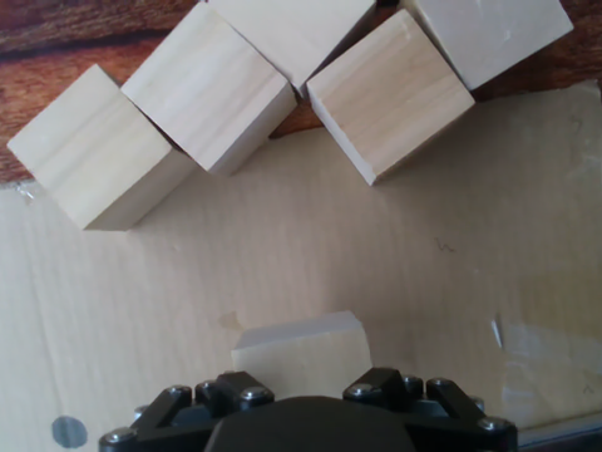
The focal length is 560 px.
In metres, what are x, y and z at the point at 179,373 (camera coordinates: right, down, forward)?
(-0.074, 0.091, 0.353)

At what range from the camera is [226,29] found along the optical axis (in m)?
0.279

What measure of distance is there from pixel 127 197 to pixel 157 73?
0.064 m

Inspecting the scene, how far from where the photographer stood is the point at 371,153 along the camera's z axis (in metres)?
0.278

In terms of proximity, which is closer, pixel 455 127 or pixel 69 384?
pixel 455 127

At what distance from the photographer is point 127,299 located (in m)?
0.351

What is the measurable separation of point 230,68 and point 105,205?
0.091 m

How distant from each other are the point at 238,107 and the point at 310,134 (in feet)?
0.225

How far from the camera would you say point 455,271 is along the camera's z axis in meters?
0.341

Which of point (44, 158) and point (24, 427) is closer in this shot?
point (44, 158)

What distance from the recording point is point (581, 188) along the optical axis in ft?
1.097

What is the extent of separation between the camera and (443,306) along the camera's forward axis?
34.3 centimetres

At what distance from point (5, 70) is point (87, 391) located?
0.200m

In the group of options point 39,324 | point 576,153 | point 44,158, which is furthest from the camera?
point 39,324

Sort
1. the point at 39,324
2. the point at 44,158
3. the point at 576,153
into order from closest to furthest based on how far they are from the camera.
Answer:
the point at 44,158, the point at 576,153, the point at 39,324

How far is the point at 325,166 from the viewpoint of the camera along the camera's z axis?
339mm

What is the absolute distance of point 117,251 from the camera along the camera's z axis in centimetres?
34.8

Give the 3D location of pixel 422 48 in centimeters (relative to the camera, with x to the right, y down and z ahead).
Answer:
(5.9, -8.6, 27.4)

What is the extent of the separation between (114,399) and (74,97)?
0.611 ft

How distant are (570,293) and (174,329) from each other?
0.793 feet

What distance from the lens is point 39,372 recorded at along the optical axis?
358 millimetres

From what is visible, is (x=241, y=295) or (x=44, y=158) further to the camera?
(x=241, y=295)

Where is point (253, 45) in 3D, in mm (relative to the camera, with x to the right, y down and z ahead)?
(-23, -89, 280)
